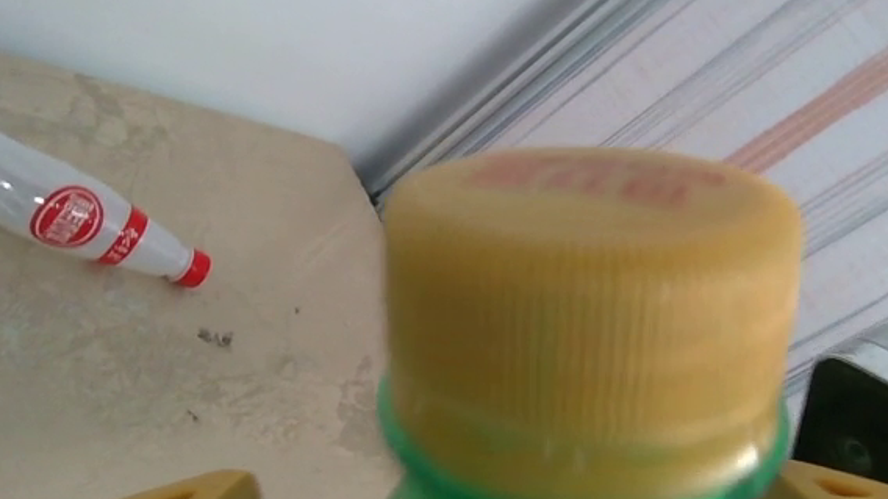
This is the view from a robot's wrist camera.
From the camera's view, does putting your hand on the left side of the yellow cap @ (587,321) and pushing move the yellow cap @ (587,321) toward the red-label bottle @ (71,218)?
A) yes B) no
B) no
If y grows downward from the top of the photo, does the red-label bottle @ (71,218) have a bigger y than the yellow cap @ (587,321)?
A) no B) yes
A) no
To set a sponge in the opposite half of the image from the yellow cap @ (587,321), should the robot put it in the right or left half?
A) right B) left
B) left
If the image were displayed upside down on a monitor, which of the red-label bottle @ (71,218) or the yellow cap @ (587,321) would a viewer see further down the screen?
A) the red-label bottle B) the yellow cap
A) the red-label bottle
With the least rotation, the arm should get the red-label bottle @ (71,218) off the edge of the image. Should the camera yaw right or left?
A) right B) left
A) right
